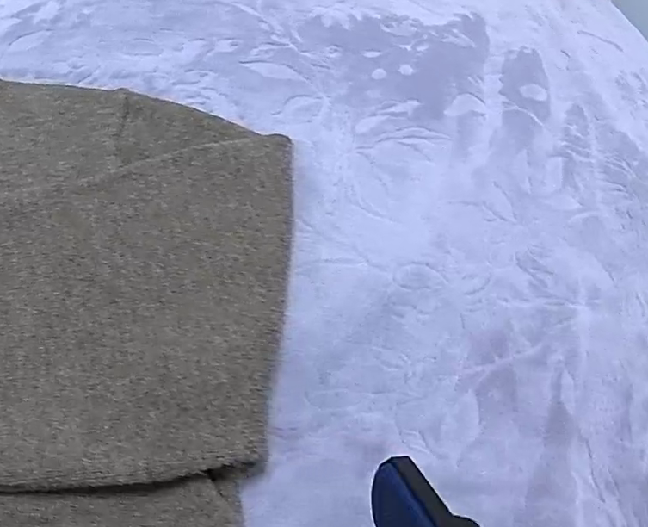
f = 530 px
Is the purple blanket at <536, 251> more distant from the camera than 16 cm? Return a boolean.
True
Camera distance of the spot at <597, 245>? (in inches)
10.6 in or so.
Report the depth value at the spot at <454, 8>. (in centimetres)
41.0 cm from the camera.
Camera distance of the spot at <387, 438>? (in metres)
The camera is 0.187 m from the spot at <387, 438>.
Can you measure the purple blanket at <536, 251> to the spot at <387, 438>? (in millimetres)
About 132 mm apart.
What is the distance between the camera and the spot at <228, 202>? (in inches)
8.5 in from the camera.
